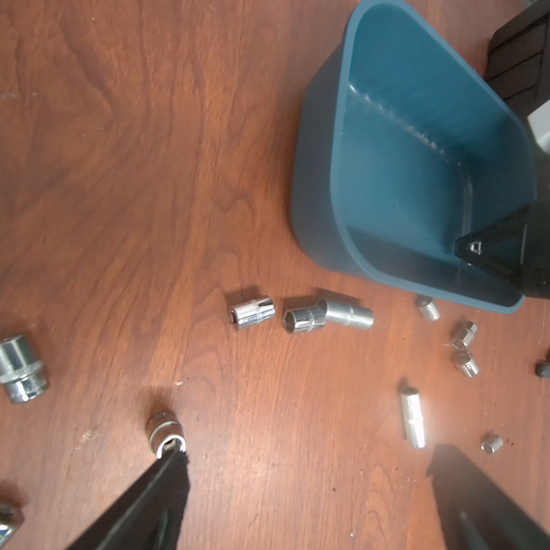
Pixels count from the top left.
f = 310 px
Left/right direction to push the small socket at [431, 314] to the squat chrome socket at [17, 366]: left.
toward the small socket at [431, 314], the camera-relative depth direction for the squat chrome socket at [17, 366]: farther
